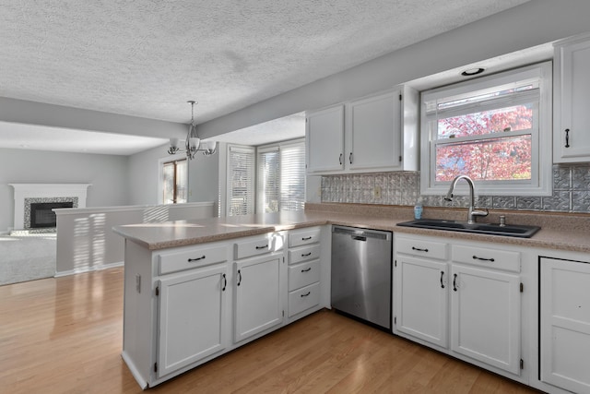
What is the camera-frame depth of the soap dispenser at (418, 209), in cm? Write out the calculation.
Edge pixels: (418, 198), (418, 219)
Actual size across the line of sight ≈ 19.8 cm
Apparent size = 219 - 198 = 21 px
Focal length ≈ 300 px
Depth = focal length · actual size / apparent size = 300 · 19.8 / 21 = 282.9 cm
